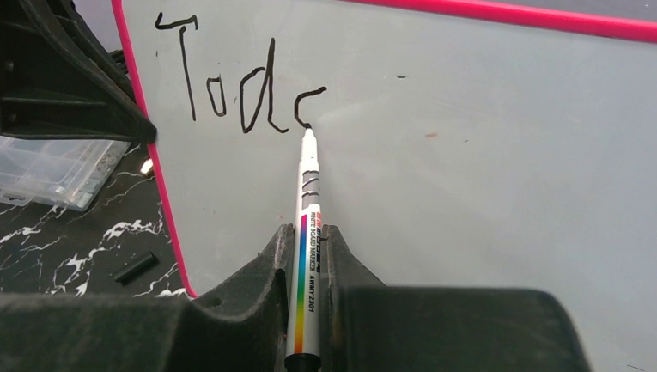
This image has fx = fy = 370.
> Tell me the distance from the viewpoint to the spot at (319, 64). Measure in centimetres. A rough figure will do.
18 centimetres.
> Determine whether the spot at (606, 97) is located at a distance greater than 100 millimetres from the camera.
Yep.
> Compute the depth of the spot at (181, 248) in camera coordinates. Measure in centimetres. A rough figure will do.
31 centimetres.
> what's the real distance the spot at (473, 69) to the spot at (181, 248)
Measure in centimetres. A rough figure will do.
26 centimetres.
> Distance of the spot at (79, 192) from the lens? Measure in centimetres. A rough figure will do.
42 centimetres.
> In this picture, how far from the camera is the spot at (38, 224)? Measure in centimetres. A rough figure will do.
43 centimetres.
